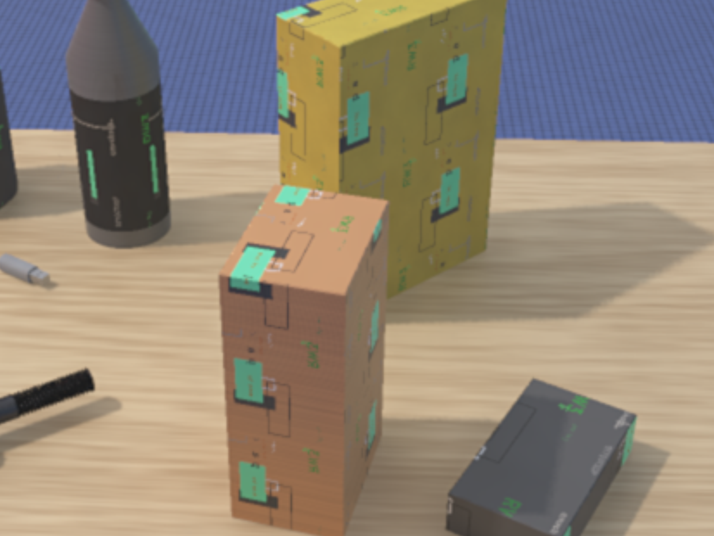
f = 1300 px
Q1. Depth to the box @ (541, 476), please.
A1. Maybe 720 millimeters.

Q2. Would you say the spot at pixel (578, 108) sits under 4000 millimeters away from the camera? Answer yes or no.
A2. yes

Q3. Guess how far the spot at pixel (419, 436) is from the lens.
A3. About 789 millimeters.

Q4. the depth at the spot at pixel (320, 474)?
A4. 692 millimeters, roughly.

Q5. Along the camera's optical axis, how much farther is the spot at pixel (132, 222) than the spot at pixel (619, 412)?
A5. My estimate is 174 millimeters.

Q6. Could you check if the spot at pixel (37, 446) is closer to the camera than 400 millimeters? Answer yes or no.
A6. no

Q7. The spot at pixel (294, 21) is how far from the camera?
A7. Approximately 791 millimeters.

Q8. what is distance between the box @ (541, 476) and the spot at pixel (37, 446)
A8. Roughly 299 millimeters.

